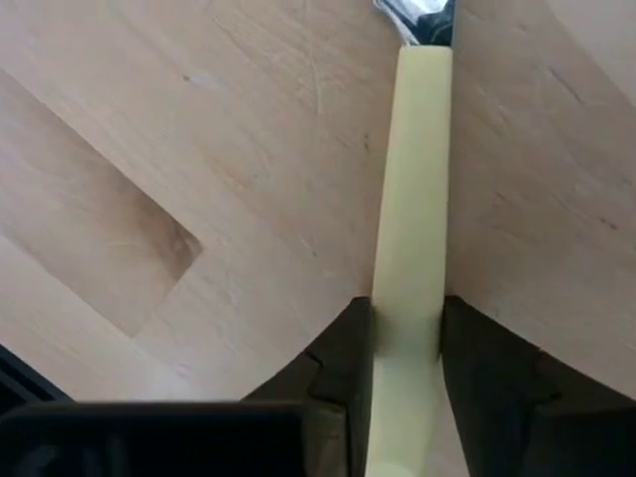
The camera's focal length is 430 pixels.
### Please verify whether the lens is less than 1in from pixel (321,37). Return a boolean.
False

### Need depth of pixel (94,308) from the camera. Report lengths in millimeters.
122mm

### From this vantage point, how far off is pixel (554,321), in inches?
3.6in

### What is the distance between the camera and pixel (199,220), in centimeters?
10.4cm

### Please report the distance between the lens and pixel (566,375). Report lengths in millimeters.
61mm

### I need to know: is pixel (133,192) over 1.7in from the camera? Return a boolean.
True

